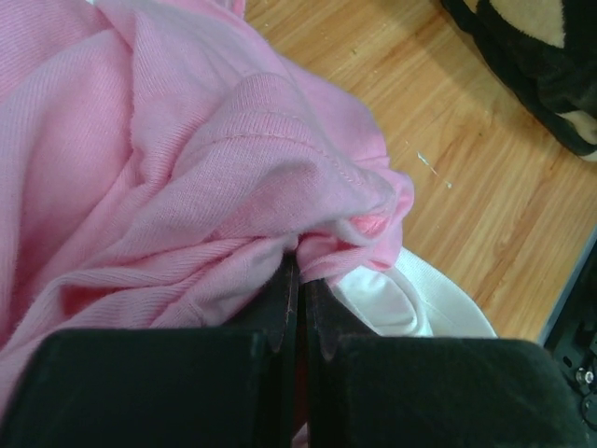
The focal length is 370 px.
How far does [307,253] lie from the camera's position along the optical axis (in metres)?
0.125

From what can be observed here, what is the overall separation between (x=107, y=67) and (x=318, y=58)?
0.660ft

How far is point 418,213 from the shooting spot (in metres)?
0.290

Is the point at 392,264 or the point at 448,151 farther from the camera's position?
the point at 448,151

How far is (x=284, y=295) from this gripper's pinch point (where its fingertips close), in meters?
0.050

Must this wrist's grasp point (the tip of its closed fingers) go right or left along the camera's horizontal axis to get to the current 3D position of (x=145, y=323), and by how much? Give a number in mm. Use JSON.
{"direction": "left", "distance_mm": 40}

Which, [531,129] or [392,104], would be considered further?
[531,129]

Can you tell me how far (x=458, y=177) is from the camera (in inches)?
12.23

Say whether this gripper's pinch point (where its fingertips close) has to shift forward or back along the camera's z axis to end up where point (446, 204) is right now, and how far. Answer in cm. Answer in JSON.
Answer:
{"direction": "forward", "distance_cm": 15.2}

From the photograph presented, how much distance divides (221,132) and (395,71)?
257 mm

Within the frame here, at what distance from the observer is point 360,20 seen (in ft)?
0.999

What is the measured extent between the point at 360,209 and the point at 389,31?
0.263 m

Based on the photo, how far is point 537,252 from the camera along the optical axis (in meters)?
0.327

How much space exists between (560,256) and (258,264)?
342 millimetres

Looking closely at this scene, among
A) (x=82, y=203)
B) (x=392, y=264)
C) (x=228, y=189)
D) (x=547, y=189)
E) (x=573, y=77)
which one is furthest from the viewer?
(x=547, y=189)

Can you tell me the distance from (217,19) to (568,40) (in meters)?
0.259

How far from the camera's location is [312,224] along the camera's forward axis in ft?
0.346

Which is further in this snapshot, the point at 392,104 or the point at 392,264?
the point at 392,104

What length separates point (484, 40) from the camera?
330 mm

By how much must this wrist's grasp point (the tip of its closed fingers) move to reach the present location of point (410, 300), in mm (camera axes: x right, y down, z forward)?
(46, 12, 5)

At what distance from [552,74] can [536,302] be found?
0.191 metres

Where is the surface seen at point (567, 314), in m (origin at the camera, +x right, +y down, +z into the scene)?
(0.234, 0.077, 0.319)

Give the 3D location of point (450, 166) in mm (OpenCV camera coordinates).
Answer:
(124, -52, 310)

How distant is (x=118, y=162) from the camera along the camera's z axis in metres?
0.121

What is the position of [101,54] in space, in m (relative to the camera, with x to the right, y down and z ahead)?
(-0.065, -0.055, 0.115)

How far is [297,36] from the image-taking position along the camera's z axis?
0.281 m

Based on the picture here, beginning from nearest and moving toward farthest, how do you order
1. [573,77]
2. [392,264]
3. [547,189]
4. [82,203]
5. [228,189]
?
1. [228,189]
2. [82,203]
3. [392,264]
4. [573,77]
5. [547,189]
